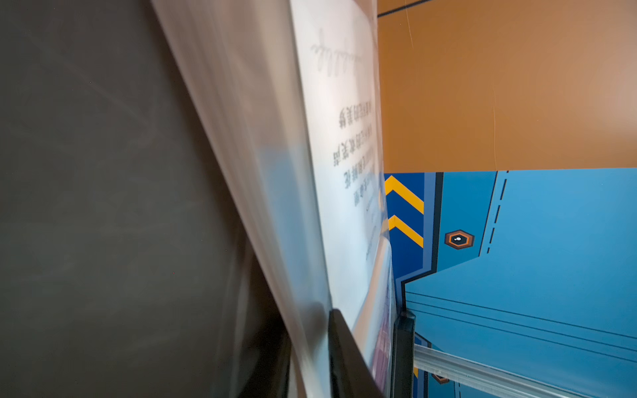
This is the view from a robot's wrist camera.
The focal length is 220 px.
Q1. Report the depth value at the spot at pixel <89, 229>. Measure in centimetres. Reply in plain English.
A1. In this image, the depth of the spot at pixel <89, 229> is roughly 4.0 centimetres.

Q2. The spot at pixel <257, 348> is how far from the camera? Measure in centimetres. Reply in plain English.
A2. The camera depth at the spot at pixel <257, 348> is 7.9 centimetres.

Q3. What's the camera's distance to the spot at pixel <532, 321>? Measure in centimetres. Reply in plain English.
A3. The distance between the lens and the spot at pixel <532, 321> is 44.1 centimetres.

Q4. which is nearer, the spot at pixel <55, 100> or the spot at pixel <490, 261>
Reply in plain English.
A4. Between the spot at pixel <55, 100> and the spot at pixel <490, 261>, the one closer to the camera is the spot at pixel <55, 100>.

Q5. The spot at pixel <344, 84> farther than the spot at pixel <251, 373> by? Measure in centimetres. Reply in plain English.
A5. Depth-wise, the spot at pixel <344, 84> exceeds the spot at pixel <251, 373> by 2.4 centimetres.

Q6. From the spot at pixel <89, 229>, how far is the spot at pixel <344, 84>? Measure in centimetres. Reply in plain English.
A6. The vector from the spot at pixel <89, 229> to the spot at pixel <344, 84> has a length of 9.1 centimetres.

